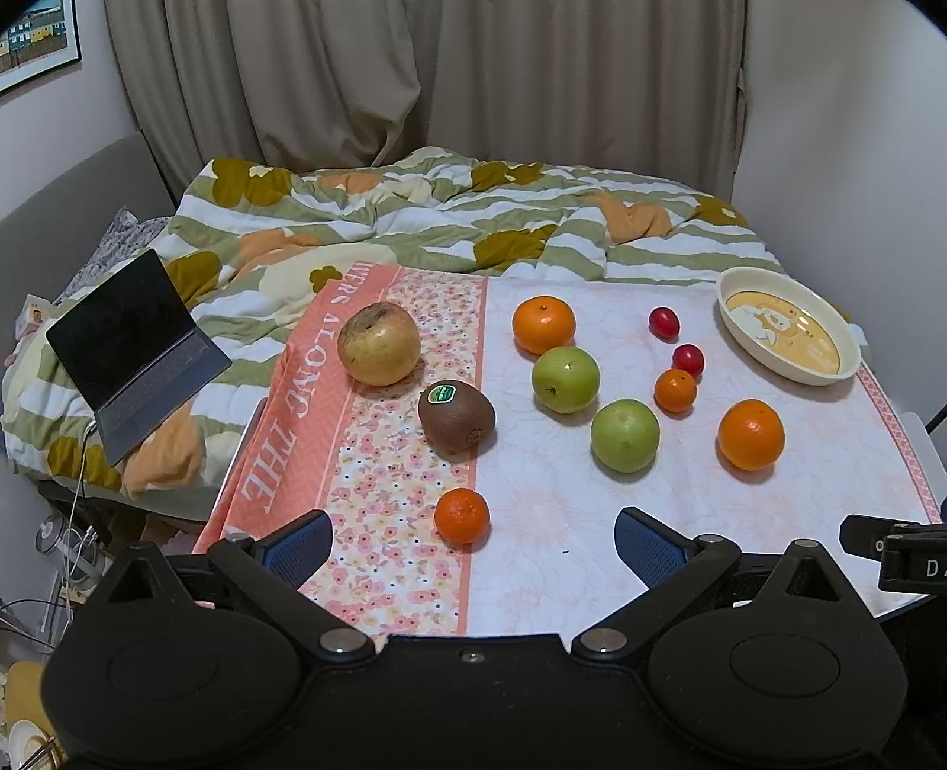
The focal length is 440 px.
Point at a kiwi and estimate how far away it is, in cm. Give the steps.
Pixel: (455, 413)
Opposite edges: (442, 380), (470, 446)
Apparent span = sqrt((470 - 442)^2 + (446 - 380)^2) = 72 px
Actual span: about 5.5 cm
Depth = focal length * actual span / apparent span = 440 * 5.5 / 72 = 33.6 cm
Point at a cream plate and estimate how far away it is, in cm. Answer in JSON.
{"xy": [780, 321], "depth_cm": 44.0}
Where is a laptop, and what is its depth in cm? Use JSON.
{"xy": [129, 343], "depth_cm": 69.1}
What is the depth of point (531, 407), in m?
0.37
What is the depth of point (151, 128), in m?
1.03
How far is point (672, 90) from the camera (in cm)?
112.5
